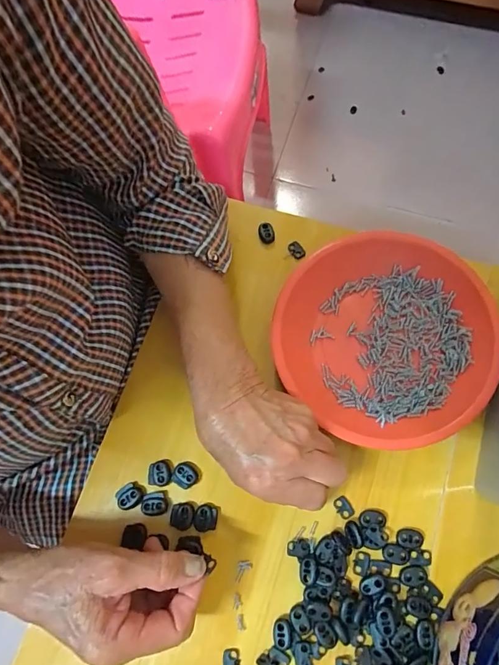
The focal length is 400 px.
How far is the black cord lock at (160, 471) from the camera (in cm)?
34.0
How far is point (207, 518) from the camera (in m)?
0.326
